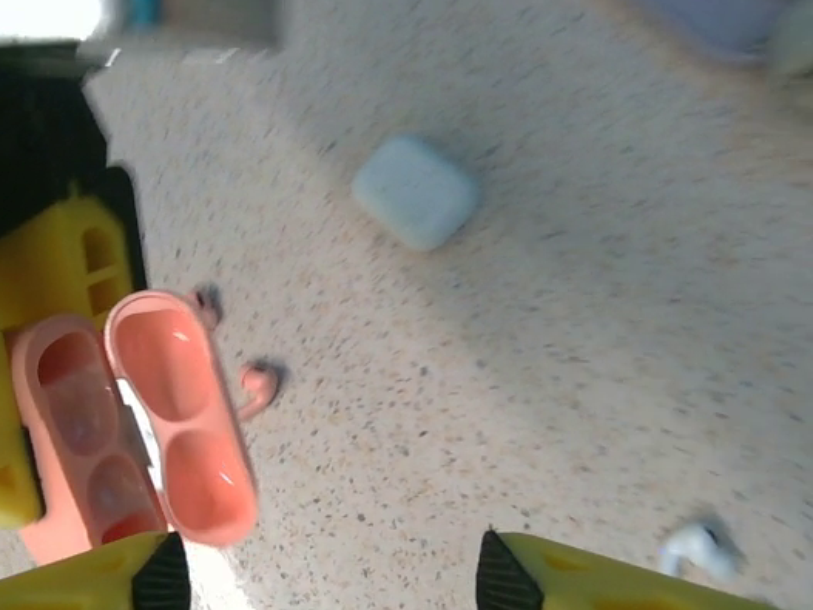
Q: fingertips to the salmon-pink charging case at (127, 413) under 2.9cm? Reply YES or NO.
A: NO
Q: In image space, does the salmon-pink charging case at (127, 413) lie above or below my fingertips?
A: above
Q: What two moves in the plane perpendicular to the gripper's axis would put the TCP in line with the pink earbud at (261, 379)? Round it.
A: 1in to the left, 3in down
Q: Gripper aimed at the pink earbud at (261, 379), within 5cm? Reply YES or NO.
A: NO
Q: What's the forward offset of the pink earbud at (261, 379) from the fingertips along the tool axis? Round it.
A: 7in
